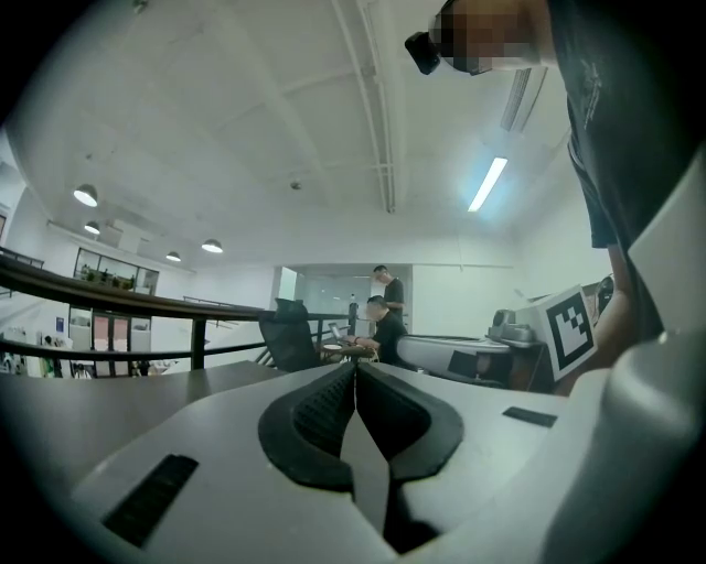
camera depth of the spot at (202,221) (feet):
12
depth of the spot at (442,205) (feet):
11
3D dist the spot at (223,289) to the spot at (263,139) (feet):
14
